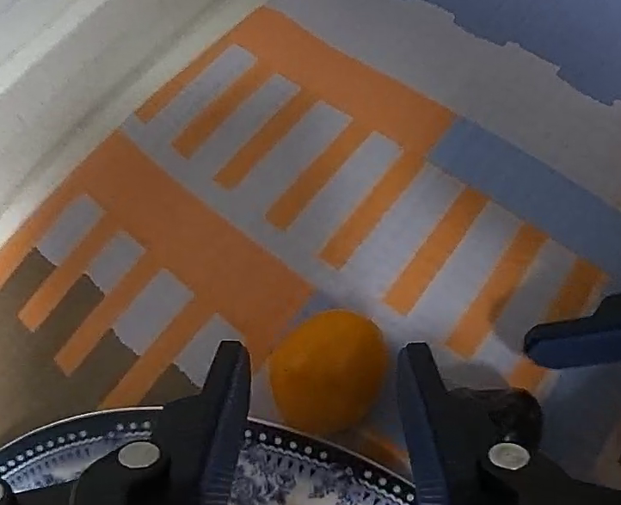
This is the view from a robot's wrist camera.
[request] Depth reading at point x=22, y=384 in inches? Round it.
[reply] 7 inches
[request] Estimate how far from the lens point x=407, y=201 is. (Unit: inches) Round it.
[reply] 7 inches
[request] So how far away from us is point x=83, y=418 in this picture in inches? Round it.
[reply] 6 inches
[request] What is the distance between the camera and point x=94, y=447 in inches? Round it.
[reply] 6 inches
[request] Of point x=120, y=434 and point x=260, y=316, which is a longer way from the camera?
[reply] point x=260, y=316
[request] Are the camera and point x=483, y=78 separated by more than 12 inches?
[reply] no
